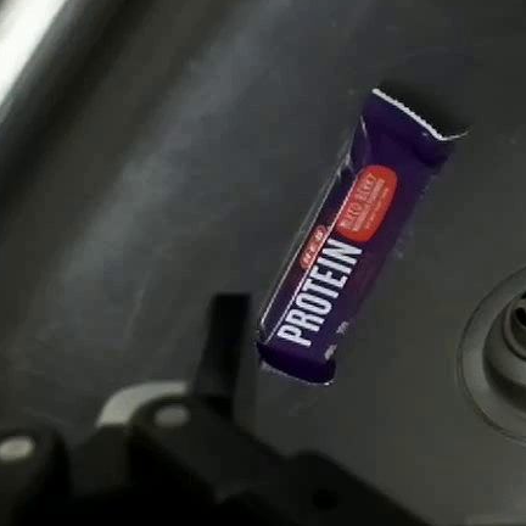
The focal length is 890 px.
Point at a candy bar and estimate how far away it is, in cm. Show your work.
Location: (350, 244)
Edges: (279, 371), (416, 112)
Apparent span = sqrt((416 - 279)^2 + (371 - 112)^2) = 293 px
Real span: about 14.2 cm
Depth = focal length * real span / apparent span = 890 * 14.2 / 293 = 43.1 cm
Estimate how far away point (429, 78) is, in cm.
38.8
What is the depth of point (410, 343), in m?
0.449
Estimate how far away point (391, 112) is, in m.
0.387
